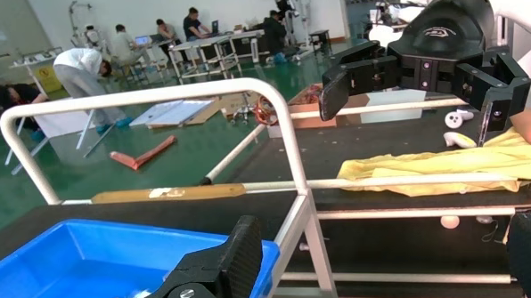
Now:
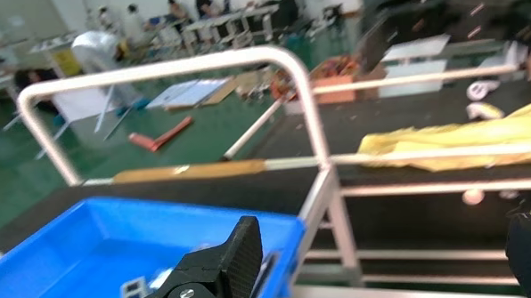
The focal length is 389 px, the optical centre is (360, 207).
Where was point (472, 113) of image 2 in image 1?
[448, 141]
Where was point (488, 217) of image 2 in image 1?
[464, 241]
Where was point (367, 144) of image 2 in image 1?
[346, 169]
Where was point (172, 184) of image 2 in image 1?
[151, 206]
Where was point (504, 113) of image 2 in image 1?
[478, 142]
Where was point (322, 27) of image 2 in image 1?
[309, 51]
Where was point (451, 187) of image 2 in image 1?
[426, 212]
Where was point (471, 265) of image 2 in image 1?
[447, 288]
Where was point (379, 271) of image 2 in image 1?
[355, 294]
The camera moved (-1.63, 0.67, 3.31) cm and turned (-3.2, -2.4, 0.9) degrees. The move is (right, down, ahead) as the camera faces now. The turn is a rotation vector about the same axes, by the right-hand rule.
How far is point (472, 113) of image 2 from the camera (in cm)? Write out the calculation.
In image 1: (448, 141)
Lens distortion: small
With the camera's turn undone = (448, 141) rotated by (3.2, 2.4, -0.9) degrees = (465, 116)
Disparity in x = 465 − 472 = -7 px, too small to triangulate
Depth ≈ 147.7 cm
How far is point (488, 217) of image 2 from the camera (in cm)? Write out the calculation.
In image 1: (464, 241)
Lens distortion: small
With the camera's turn undone = (464, 241) rotated by (3.2, 2.4, -0.9) degrees = (482, 218)
Disparity in x = 482 − 488 = -6 px, too small to triangulate
Depth ≈ 151.6 cm
